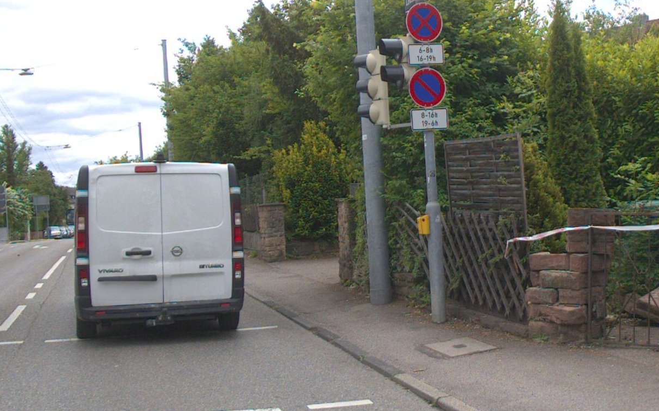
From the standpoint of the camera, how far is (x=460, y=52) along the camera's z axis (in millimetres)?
11970

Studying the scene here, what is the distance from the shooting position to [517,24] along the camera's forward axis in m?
13.3

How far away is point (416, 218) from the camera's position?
11109 millimetres

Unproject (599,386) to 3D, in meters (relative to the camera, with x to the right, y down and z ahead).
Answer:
(1.95, 1.26, 6.30)

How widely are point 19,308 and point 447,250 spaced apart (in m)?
6.91

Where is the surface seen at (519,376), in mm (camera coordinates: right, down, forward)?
(1490, 1283, 6852)

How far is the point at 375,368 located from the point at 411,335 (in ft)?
3.83

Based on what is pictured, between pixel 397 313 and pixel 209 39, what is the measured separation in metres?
25.2

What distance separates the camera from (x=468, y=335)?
342 inches

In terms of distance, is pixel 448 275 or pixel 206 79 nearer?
pixel 448 275

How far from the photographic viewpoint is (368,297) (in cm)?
1207

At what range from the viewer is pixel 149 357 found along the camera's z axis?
29.4ft

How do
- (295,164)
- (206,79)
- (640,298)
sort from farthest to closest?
(206,79) > (295,164) > (640,298)

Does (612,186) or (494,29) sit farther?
(494,29)

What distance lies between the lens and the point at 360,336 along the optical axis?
936 centimetres

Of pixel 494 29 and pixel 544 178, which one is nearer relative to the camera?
pixel 544 178

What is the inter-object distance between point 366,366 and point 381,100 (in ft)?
10.7

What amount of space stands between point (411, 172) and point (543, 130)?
1.97 metres

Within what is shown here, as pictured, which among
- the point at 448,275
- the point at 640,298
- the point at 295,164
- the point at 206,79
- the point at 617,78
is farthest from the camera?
the point at 206,79

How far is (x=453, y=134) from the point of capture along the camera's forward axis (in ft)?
37.0

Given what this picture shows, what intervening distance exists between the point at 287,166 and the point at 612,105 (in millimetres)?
10142

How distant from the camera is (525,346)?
794 centimetres

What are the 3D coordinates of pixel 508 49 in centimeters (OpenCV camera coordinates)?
(256, -212, 1244)
